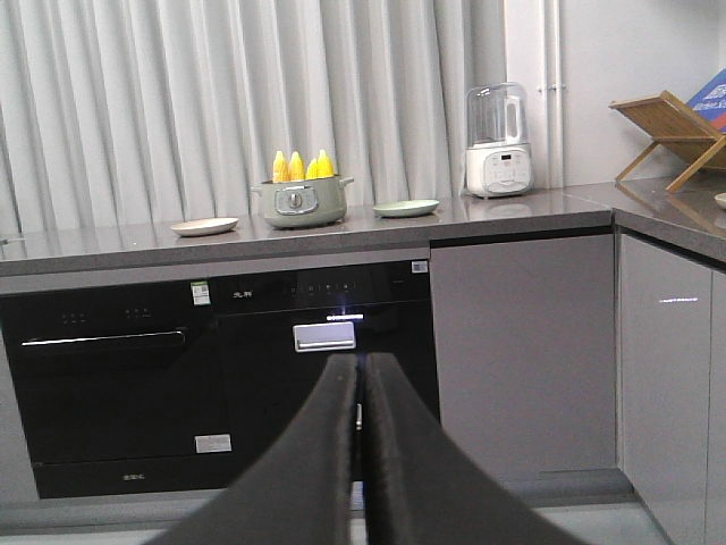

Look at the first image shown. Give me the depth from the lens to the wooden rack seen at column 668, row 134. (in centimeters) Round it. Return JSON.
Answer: {"answer_cm": 173}
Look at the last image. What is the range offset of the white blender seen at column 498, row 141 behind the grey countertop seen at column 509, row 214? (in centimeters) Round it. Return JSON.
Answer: {"answer_cm": 36}
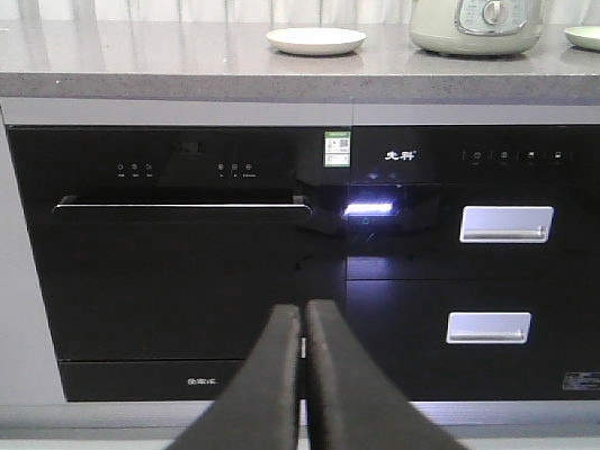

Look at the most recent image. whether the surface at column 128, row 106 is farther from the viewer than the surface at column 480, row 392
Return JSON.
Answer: {"answer": false}
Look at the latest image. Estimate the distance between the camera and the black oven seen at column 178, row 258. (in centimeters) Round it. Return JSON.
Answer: {"answer_cm": 105}
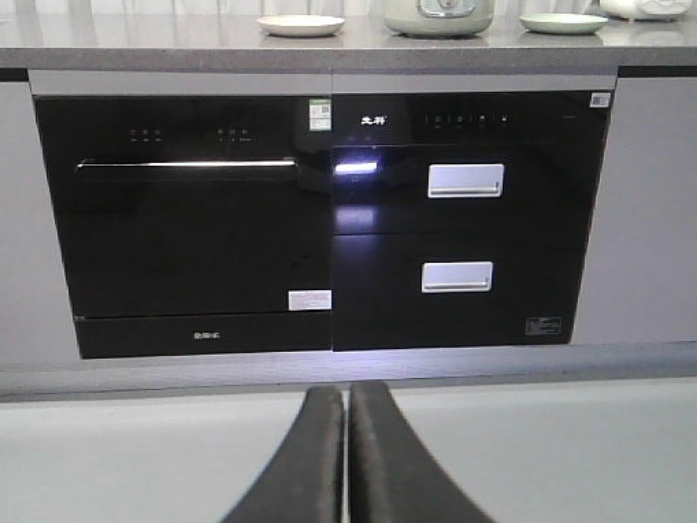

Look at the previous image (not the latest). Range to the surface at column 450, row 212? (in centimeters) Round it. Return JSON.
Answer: {"answer_cm": 102}
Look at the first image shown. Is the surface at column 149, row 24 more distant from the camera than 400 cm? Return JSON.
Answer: {"answer": false}
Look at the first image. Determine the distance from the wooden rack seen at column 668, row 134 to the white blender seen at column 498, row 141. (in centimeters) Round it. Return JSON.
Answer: {"answer_cm": 50}
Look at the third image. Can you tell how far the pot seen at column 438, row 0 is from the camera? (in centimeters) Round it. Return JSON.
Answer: {"answer_cm": 138}
